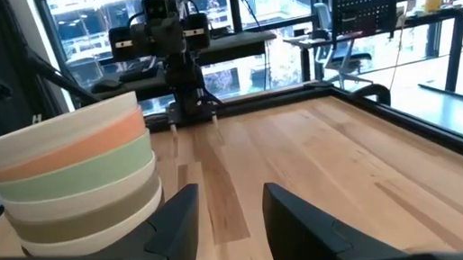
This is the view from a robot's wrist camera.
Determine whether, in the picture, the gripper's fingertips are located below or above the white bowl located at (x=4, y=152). below
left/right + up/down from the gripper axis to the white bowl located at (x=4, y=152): 16.5 centimeters left, then 2.7 centimeters down
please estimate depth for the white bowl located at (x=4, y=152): ~22.0 centimeters
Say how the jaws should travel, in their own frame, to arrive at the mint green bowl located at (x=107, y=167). 9.3 centimeters left, then 4.8 centimeters down, then 12.6 centimeters forward
